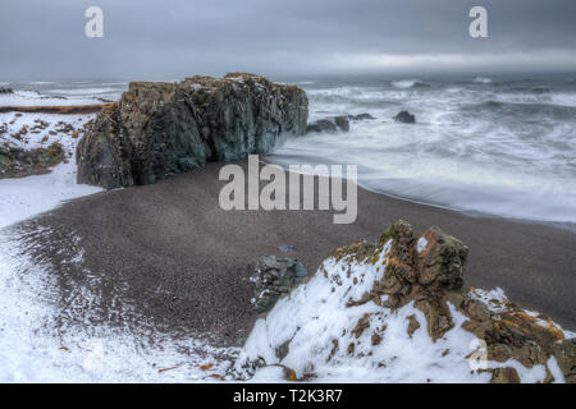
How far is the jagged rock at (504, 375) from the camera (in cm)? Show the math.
Opposite edges: (489, 380), (520, 380)
True size ≈ 20.4 cm
Apparent size = 520 − 489 = 31 px
Focal length ≈ 320 px
Depth = focal length × true size / apparent size = 320 × 20.4 / 31 = 210.6 cm
